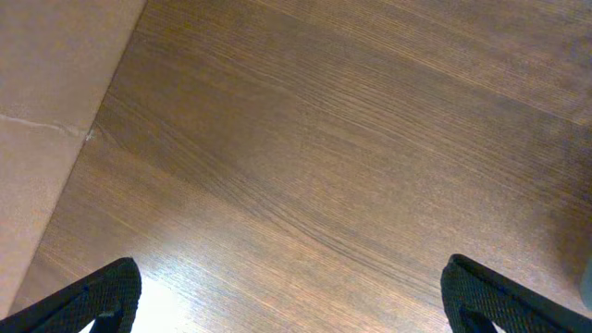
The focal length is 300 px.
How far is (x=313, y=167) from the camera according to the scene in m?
0.408

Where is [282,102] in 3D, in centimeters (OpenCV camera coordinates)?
(-2.1, -9.1, 42.1)

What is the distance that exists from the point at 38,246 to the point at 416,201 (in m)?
0.576

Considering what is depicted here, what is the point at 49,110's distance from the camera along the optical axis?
16.06 inches

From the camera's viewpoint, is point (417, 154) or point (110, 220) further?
point (110, 220)

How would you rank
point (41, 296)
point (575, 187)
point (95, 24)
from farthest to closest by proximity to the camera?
point (41, 296) > point (95, 24) > point (575, 187)

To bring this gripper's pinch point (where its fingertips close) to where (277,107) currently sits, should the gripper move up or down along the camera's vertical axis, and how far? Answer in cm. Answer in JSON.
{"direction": "up", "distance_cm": 11.7}

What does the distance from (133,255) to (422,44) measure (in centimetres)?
50.5

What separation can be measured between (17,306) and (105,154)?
0.282 metres

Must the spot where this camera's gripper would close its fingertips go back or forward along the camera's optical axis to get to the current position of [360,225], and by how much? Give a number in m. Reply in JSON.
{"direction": "forward", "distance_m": 0.297}

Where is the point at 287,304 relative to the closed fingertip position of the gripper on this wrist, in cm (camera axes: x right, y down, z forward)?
(-1.3, 15.0, 30.6)

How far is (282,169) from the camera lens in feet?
1.359

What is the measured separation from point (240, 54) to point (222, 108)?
0.276ft

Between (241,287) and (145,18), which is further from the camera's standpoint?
(145,18)

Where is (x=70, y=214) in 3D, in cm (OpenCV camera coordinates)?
(-35.5, 7.3, 46.5)

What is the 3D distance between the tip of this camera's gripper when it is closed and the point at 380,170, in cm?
31.9

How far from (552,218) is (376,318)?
0.806 ft

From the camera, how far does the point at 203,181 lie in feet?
1.418

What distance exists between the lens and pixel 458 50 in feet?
1.267

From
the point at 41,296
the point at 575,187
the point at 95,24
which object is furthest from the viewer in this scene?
the point at 41,296

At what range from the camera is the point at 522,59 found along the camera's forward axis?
14.67 inches

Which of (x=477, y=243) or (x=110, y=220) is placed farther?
(x=110, y=220)

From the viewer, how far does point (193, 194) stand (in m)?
0.433

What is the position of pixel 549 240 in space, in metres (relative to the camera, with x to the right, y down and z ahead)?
(0.302, 0.087, 0.355)

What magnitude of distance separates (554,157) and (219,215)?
43.4cm

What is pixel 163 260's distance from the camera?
0.435 m

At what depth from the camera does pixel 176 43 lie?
45.4cm
